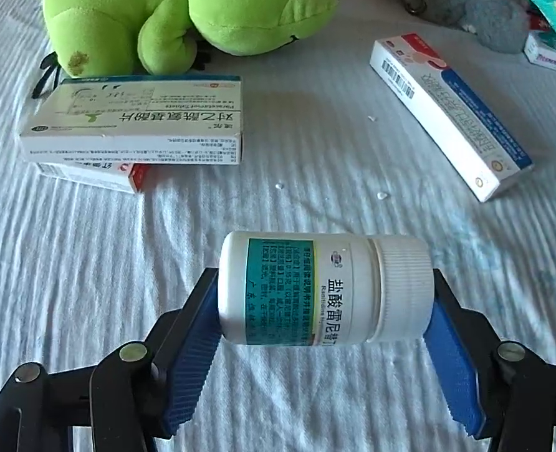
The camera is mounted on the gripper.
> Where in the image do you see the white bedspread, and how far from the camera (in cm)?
[268, 435], 15.2 centimeters
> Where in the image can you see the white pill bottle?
[324, 288]
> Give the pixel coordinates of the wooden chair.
I don't see any wooden chair in this image.
